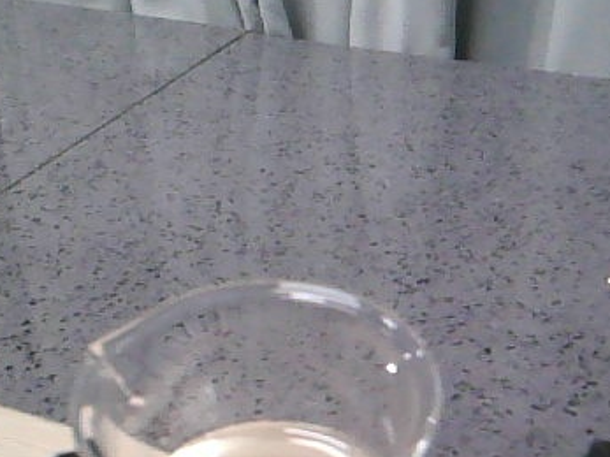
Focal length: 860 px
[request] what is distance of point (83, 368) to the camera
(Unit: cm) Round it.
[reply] 24 cm.
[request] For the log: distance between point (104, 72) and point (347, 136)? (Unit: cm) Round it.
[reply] 14 cm.
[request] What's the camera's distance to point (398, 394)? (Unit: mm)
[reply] 223 mm.
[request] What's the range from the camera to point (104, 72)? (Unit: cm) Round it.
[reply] 44 cm.
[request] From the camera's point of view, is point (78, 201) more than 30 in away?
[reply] Nope.
